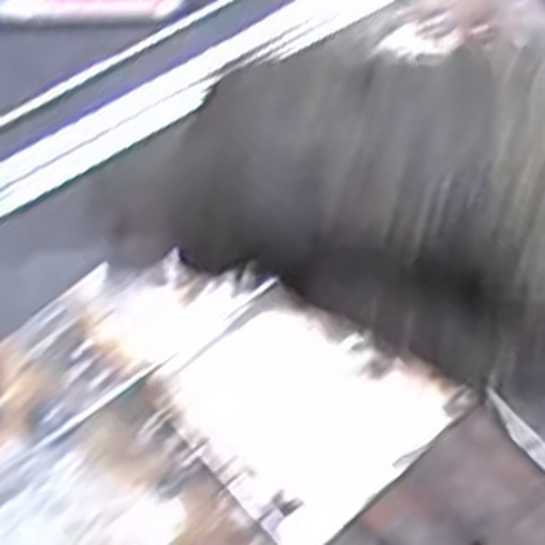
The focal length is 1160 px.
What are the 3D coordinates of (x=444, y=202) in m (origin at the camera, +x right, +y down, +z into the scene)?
(0.034, -0.014, 0.225)

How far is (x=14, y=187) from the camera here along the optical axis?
536mm

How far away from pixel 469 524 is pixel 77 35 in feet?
0.992

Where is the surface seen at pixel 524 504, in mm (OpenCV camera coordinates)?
(99, 91, 448)

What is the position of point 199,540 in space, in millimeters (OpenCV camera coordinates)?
(-28, 103, 450)

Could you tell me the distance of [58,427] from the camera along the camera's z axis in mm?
477

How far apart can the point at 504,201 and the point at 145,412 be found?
282 mm

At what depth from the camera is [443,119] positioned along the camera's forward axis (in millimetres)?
232

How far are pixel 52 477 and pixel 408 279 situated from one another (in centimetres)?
26.9

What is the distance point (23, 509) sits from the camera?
45.8cm

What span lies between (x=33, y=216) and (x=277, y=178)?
12.70 inches

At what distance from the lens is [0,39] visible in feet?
1.903

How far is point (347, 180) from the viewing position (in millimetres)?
227

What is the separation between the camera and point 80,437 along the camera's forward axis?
0.474 metres

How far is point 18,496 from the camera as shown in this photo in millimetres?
461

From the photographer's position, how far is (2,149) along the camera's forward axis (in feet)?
1.786
